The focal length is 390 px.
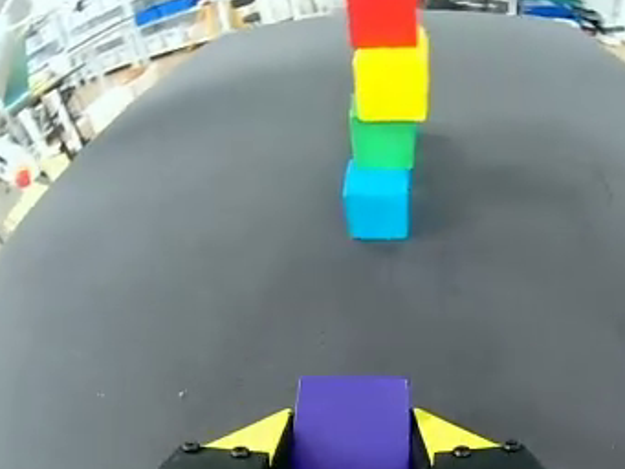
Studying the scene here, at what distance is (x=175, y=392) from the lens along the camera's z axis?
15.2 cm

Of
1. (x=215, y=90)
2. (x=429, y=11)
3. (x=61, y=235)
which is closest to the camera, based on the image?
(x=61, y=235)

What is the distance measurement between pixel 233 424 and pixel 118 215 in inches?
7.68

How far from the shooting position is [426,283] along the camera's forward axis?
17.0cm

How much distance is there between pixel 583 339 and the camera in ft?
0.426

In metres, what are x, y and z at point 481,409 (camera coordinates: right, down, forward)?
(0.061, 0.064, 0.122)

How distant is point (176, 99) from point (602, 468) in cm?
49.7

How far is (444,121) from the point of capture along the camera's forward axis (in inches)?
10.92

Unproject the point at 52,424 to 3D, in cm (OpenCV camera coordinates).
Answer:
(-13.8, 9.0, 14.8)

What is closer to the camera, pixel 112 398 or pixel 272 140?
pixel 112 398

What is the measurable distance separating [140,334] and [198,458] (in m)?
0.127

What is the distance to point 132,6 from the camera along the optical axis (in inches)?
145.68

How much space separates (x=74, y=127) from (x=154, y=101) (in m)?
1.159

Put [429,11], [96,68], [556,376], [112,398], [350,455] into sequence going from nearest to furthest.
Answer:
[350,455]
[556,376]
[112,398]
[429,11]
[96,68]

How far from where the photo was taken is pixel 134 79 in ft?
9.228

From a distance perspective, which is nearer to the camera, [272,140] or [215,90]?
[272,140]

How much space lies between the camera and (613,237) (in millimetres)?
166

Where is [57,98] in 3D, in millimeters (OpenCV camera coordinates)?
(-1061, -581, 1274)

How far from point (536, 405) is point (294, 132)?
0.251 meters

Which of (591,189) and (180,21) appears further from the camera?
(180,21)

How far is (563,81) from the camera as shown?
0.321 m

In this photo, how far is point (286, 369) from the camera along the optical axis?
15.2cm

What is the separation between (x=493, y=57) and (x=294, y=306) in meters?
0.381
